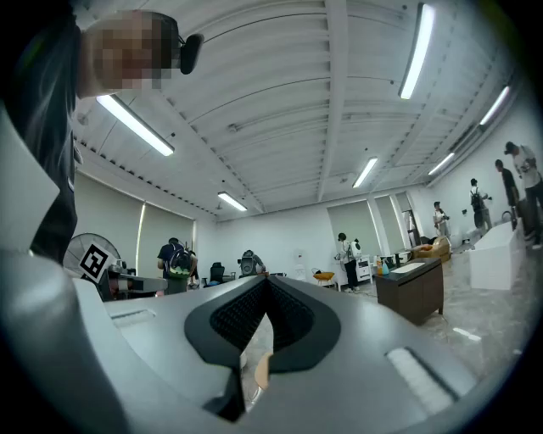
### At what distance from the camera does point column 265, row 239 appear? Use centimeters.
It's roughly 412.7 centimeters from the lens.

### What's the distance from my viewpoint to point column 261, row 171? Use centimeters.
Around 255.7 centimeters.

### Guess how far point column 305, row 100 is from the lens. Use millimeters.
1226 millimeters or so.

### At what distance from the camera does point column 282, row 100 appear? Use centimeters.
I'd say 122.3 centimeters.

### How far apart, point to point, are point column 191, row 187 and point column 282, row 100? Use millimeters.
I'd say 2615 millimeters.

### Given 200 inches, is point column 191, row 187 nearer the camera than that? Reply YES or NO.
YES

